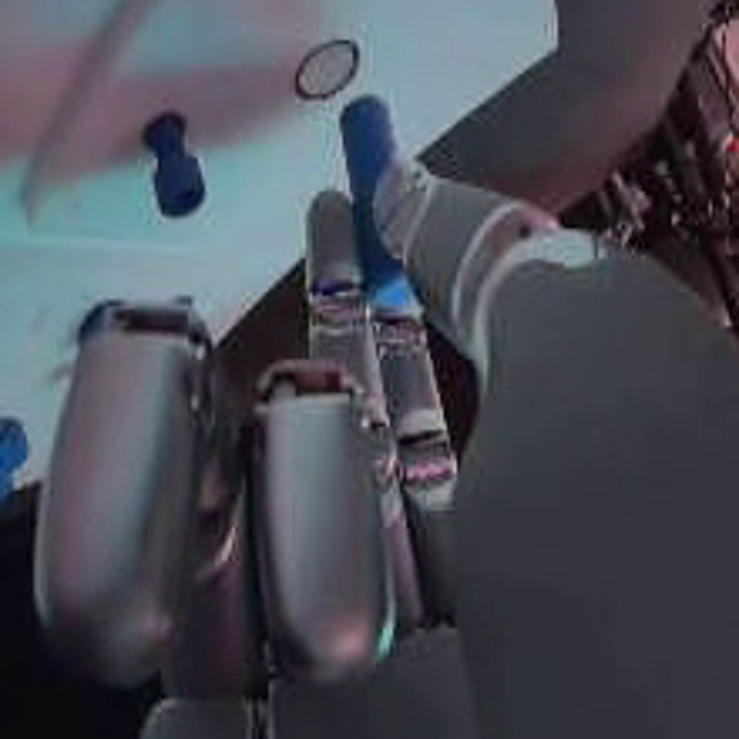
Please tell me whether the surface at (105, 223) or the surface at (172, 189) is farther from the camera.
The surface at (105, 223).

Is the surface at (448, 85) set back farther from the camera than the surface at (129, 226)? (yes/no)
Yes.

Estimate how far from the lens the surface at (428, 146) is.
About 22 cm.

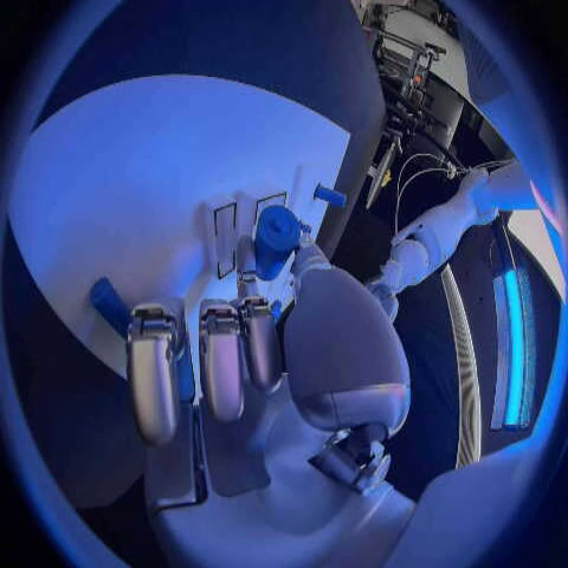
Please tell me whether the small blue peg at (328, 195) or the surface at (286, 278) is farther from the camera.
The surface at (286, 278).

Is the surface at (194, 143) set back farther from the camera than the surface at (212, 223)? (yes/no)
No.

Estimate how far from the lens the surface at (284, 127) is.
About 12 cm.

